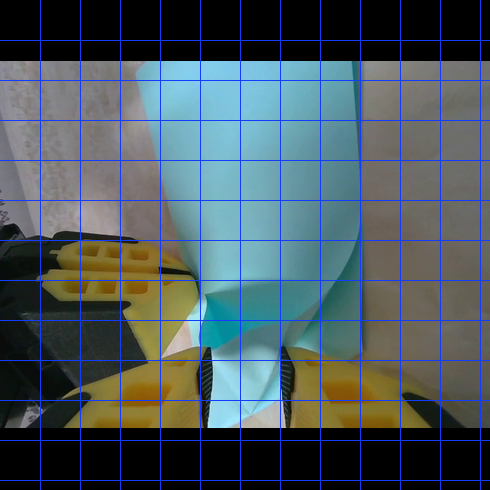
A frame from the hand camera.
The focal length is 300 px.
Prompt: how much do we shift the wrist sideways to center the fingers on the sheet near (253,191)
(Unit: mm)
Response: Right by 2 millimetres

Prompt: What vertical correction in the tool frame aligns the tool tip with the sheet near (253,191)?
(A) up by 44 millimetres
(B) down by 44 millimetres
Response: A

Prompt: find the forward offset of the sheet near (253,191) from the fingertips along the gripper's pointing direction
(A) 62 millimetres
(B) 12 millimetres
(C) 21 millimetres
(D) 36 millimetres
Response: D

